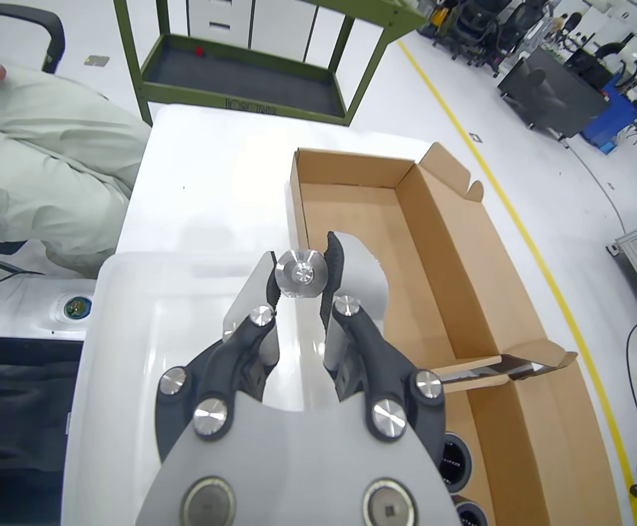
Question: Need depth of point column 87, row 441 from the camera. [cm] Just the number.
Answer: 15.9

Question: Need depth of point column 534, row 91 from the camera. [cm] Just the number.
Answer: 252.8

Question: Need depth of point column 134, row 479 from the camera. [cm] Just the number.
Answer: 20.1

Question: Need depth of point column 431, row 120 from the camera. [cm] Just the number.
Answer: 194.4

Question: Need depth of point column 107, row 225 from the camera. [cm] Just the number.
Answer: 43.1

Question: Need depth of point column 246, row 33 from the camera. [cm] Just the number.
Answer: 136.5

